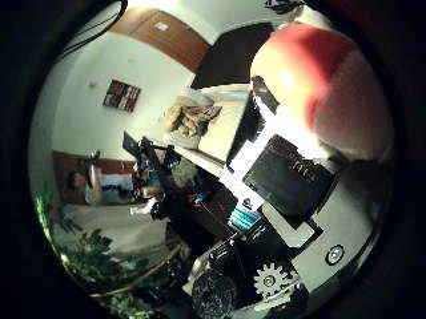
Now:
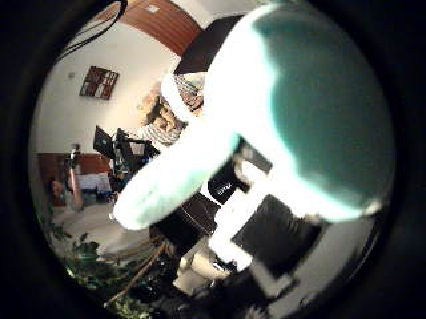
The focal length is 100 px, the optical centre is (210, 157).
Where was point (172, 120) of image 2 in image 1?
[193, 127]
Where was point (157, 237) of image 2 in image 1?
[173, 239]
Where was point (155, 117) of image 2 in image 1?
[178, 125]
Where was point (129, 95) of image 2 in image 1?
[151, 108]
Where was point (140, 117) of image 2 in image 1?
[165, 125]
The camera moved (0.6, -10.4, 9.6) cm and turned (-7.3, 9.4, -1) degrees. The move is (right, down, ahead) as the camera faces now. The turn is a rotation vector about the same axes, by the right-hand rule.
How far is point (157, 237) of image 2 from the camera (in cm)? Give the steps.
In image 1: (173, 239)
Lens distortion: too large to triangulate
Estimated depth ≈ 104.3 cm
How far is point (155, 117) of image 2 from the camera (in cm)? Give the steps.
In image 1: (178, 125)
Lens distortion: too large to triangulate
Estimated depth ≈ 72.3 cm
